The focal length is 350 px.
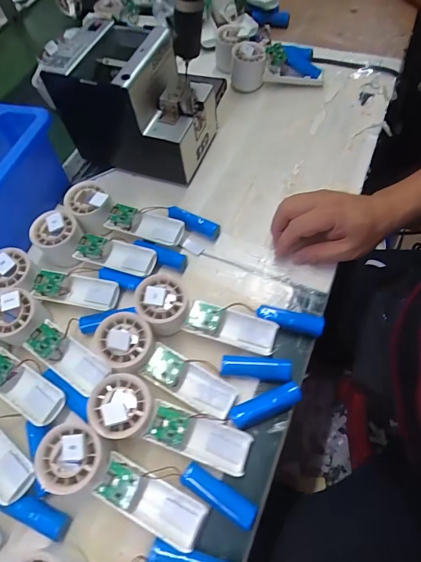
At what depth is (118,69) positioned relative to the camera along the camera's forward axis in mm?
461

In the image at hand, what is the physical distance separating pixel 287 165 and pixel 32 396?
0.440 m

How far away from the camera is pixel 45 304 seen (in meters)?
0.434

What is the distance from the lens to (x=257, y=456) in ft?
1.136

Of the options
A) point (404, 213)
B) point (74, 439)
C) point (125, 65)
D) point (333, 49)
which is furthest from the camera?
point (333, 49)

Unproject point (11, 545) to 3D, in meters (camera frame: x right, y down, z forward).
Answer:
(-0.188, 0.250, 0.333)

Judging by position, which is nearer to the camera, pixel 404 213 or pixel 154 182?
pixel 404 213

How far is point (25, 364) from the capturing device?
380 millimetres

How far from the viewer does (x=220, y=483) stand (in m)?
0.330

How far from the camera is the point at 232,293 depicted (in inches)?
16.85

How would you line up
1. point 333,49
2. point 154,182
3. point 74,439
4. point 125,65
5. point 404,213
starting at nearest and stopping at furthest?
point 74,439, point 404,213, point 125,65, point 154,182, point 333,49

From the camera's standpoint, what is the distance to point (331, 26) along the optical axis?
24.75 inches

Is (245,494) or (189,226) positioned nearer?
(245,494)

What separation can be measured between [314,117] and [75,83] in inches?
13.68

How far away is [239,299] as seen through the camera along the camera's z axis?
0.426 meters

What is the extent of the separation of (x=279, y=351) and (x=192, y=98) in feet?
1.124

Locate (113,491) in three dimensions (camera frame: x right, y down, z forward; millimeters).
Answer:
(-86, 188, 314)

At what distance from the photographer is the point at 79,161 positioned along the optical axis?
55.6cm

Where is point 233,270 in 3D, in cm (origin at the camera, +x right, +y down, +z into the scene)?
(3.0, -1.3, 44.5)

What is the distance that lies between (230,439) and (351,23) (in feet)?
2.345

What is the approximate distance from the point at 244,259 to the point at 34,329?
0.260 metres

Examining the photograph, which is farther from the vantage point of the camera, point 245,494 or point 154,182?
point 154,182

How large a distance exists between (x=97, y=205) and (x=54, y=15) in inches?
28.63
